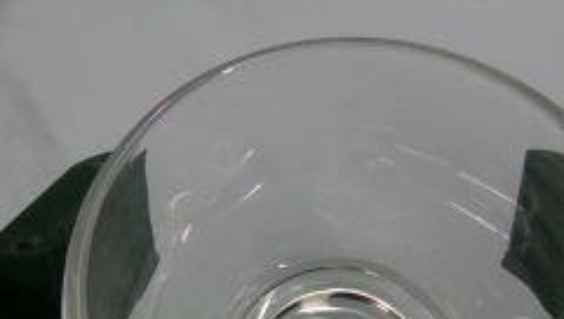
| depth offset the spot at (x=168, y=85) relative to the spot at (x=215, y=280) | 3.5 inches |
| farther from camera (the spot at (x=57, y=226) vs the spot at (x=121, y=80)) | the spot at (x=121, y=80) |
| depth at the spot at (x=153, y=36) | 9.1 inches |
